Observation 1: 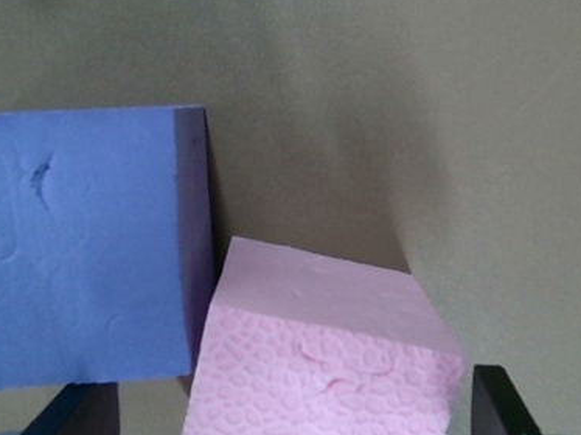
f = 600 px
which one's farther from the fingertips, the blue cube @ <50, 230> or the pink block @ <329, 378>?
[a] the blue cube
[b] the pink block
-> a
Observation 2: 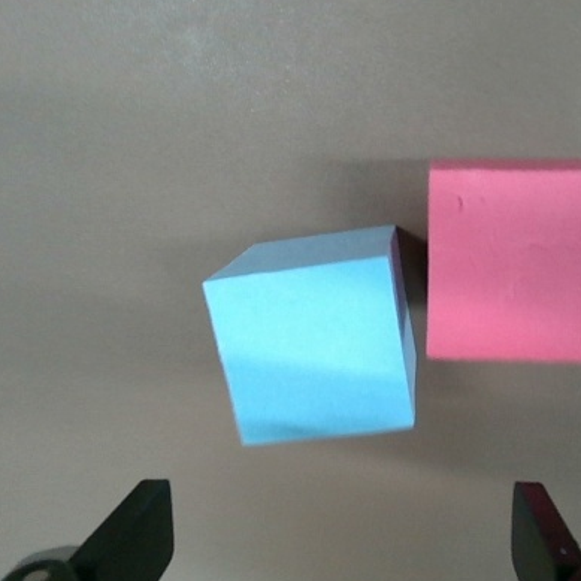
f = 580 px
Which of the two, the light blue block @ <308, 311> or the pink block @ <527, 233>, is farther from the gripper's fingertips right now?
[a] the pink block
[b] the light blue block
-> a
